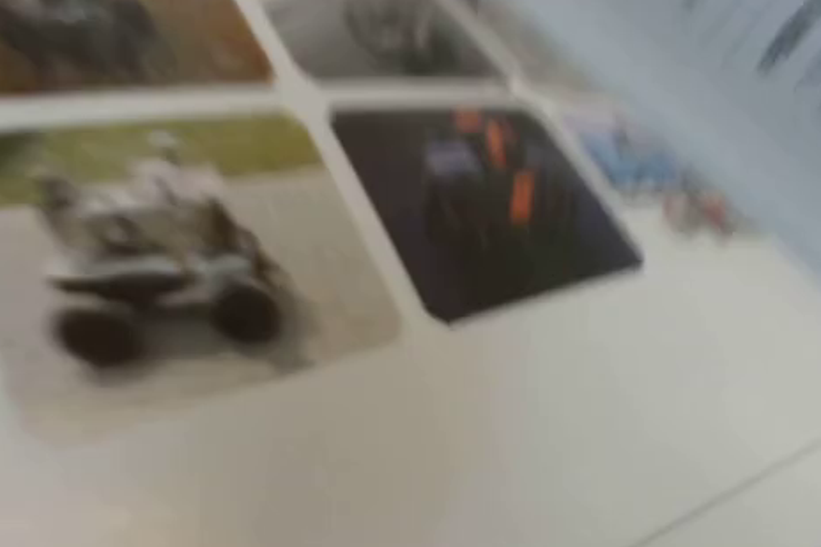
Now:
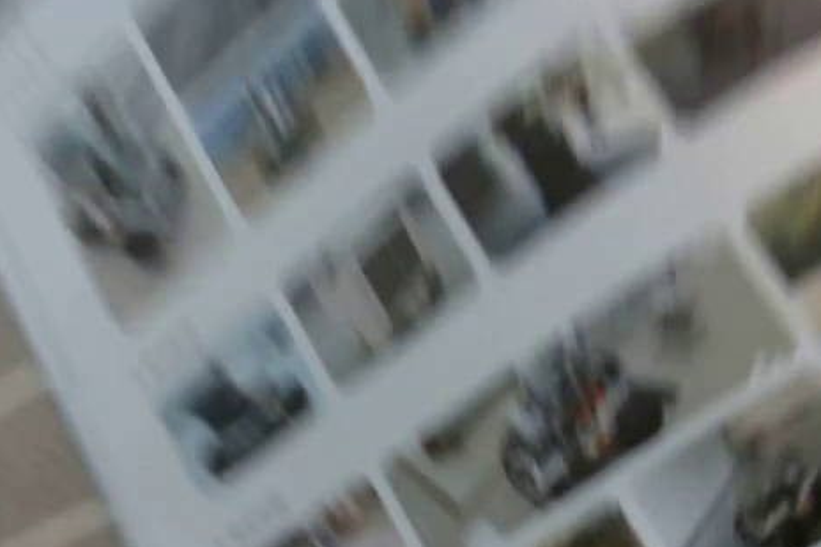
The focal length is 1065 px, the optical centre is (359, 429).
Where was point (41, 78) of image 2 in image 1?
out of view
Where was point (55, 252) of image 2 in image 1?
out of view
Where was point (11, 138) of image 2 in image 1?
out of view
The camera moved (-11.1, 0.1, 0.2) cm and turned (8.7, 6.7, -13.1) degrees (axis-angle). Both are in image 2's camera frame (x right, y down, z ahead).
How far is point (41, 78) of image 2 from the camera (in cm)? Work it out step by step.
Same point in image 1: out of view, so can't triangulate
Depth by eye ~ 29.6 cm
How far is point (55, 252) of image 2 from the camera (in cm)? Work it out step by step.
Same point in image 1: out of view, so can't triangulate
Depth by eye ~ 29.1 cm
